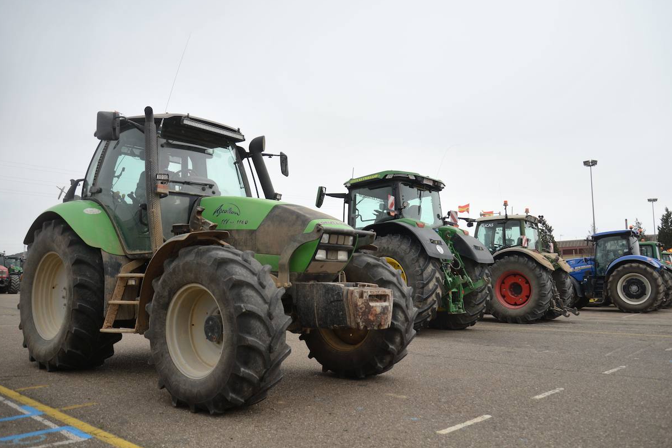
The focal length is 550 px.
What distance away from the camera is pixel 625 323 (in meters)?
11.2

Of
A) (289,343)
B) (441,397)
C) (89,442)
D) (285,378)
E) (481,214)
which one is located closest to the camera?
(89,442)

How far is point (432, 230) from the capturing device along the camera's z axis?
9170mm

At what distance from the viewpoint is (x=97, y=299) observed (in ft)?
17.2

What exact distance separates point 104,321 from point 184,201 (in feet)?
4.34

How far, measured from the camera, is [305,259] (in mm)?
4650

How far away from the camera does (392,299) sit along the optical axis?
14.6 ft

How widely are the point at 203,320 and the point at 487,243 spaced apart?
1078 cm

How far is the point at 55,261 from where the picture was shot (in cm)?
594

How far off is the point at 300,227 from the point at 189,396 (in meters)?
1.57

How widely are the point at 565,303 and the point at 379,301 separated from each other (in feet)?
33.9

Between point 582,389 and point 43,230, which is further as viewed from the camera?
point 43,230

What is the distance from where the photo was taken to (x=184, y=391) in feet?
13.1

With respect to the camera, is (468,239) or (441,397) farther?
(468,239)

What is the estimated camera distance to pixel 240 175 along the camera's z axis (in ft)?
19.4

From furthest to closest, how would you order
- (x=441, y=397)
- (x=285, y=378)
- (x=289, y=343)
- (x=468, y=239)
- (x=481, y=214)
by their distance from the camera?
(x=481, y=214) → (x=468, y=239) → (x=289, y=343) → (x=285, y=378) → (x=441, y=397)

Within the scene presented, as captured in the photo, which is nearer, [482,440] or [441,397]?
[482,440]

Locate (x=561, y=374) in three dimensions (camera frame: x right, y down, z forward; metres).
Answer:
(2.27, 1.52, 5.49)

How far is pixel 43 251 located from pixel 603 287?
49.4 ft

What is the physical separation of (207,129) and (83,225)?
1.50 metres

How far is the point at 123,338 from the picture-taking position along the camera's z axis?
8.23 m

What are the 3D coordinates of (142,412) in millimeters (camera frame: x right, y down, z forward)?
(-1371, 1341, 3949)

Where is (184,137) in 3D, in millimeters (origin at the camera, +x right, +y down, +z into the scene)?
(-1544, -881, 5631)
